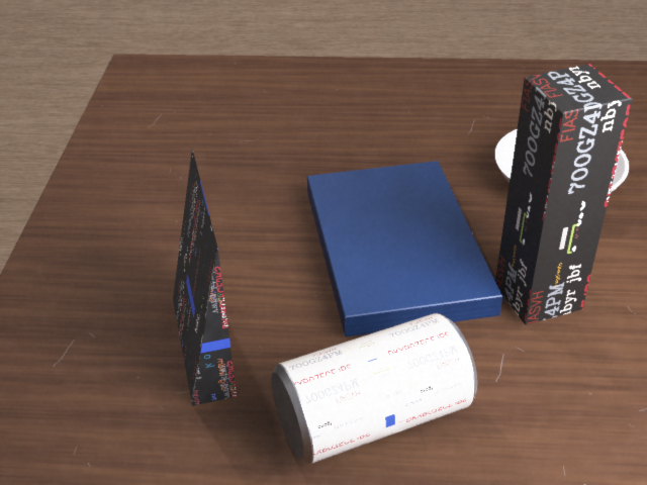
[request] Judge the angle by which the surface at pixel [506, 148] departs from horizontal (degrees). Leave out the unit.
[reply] 59
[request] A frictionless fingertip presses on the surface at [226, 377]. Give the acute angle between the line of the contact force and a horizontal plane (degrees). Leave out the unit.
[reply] 0
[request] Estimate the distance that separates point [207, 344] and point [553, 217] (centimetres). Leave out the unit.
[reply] 25
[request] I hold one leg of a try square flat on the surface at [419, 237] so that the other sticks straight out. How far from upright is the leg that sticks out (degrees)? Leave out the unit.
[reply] 0
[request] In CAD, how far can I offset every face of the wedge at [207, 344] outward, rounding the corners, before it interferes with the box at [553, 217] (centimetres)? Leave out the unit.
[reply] 22
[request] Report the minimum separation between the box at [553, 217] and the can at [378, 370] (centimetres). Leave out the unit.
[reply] 8
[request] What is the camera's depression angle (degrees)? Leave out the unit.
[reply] 40
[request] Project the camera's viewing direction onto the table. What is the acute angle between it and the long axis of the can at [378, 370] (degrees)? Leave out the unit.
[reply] 68
